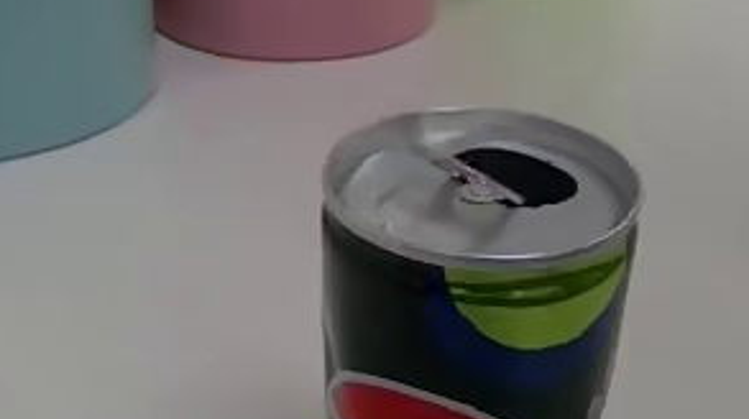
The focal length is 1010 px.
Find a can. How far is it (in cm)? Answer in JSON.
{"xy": [474, 305], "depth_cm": 14.7}
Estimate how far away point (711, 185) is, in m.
0.38
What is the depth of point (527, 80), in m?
0.46
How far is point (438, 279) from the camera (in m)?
0.15
